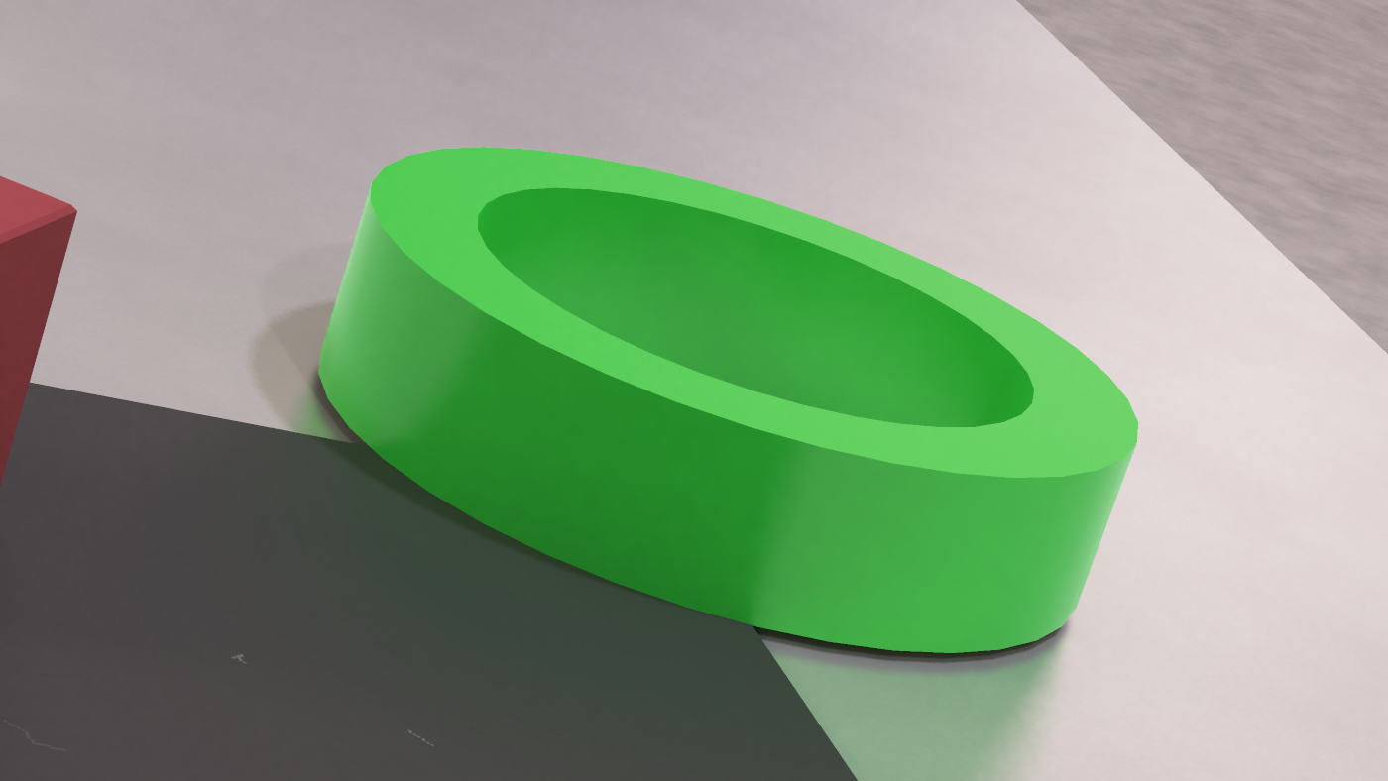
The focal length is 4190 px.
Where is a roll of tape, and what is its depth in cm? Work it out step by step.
Pixel: (707, 449)
Edges: (344, 273), (1103, 531)
Apparent size = √((1103 - 344)² + (531 - 273)²) = 802 px
Real size ≈ 10.2 cm
Depth = focal length × real size / apparent size = 4190 × 10.2 / 802 = 53.3 cm
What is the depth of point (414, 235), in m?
0.526
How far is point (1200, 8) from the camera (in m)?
4.478
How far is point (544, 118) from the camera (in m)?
0.702
